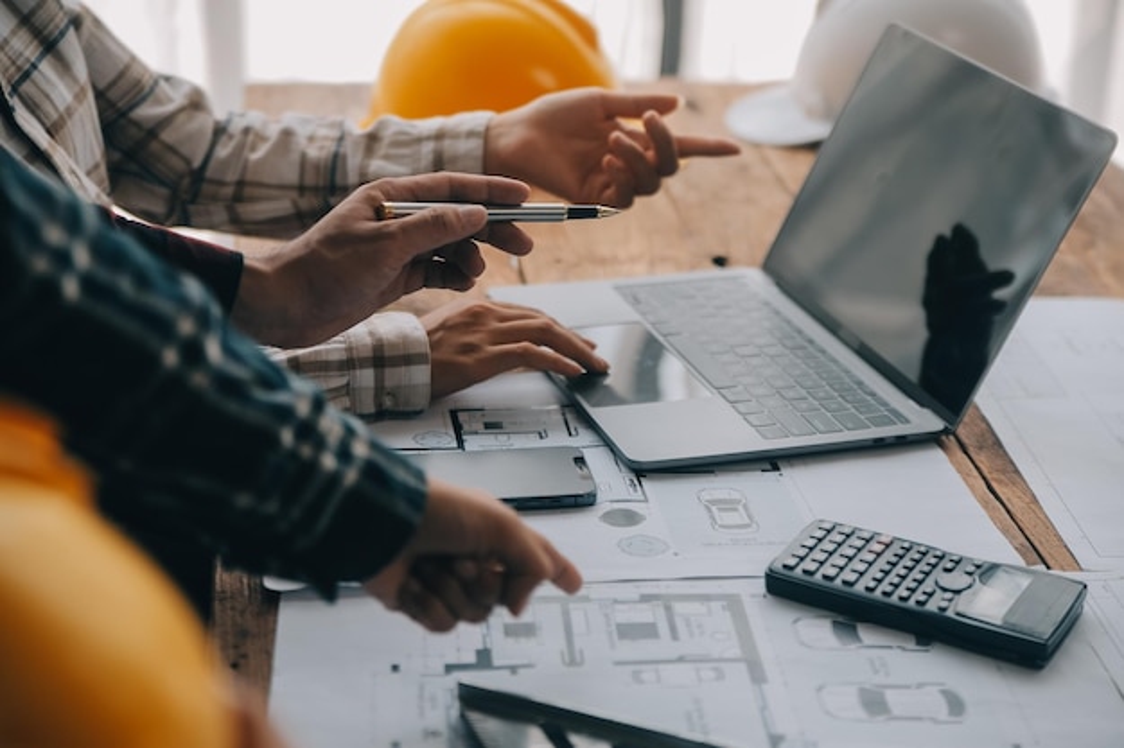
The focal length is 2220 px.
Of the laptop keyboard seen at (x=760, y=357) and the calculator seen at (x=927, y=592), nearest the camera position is the calculator.
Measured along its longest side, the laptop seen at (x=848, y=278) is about 1.1 feet.
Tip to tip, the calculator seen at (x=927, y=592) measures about 0.5 feet.
